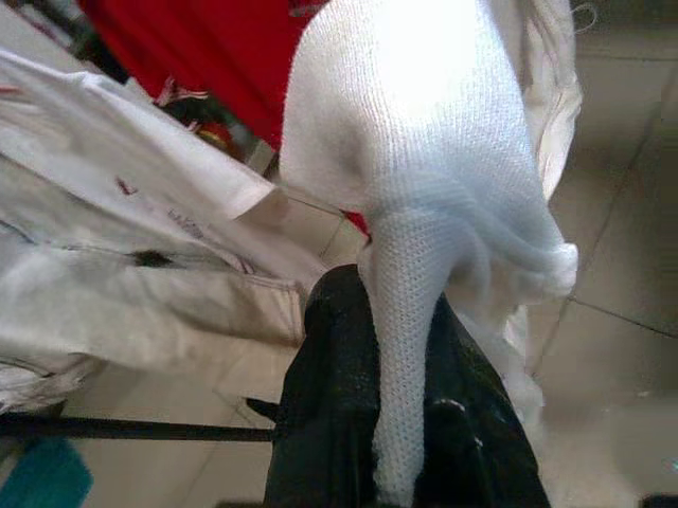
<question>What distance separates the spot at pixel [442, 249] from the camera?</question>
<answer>6.2 centimeters.</answer>
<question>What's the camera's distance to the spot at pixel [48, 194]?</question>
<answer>46.4 centimeters.</answer>
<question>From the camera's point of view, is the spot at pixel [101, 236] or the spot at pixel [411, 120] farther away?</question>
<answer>The spot at pixel [101, 236].</answer>
